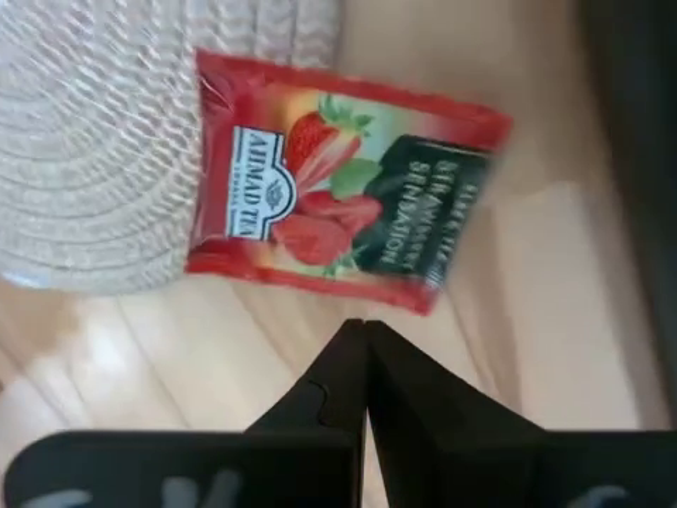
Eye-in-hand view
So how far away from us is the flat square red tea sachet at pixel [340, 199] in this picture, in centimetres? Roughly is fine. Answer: Approximately 12 centimetres.
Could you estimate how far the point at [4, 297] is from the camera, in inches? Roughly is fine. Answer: Approximately 7 inches.
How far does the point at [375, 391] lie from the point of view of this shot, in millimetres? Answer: Approximately 89 millimetres.
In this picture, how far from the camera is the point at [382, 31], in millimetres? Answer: Approximately 110 millimetres.
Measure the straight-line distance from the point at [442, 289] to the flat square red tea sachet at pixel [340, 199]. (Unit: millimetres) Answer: Approximately 43 millimetres.
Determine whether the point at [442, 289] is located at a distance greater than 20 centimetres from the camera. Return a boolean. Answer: False
